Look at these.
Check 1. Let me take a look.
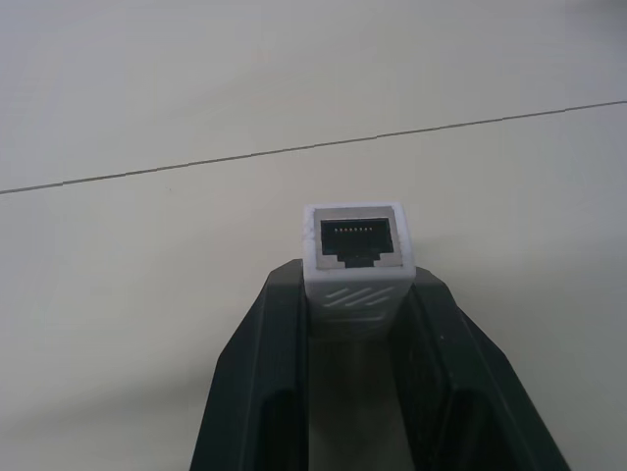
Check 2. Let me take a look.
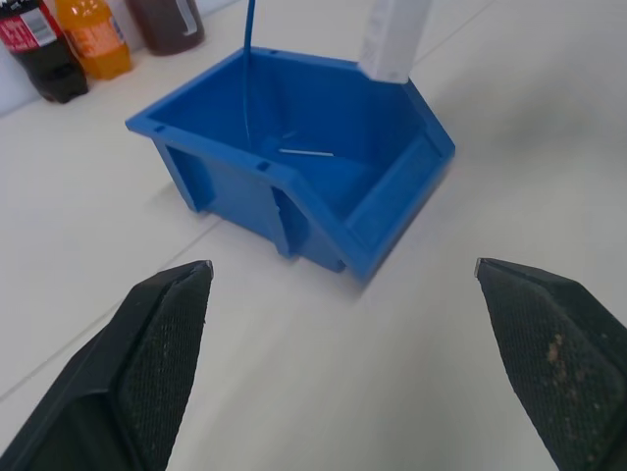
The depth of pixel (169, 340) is three inches.
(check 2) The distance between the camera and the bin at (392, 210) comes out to nine inches.
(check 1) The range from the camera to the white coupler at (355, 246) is three inches.
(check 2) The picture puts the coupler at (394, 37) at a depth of seven inches.
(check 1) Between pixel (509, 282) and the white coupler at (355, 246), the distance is two inches.
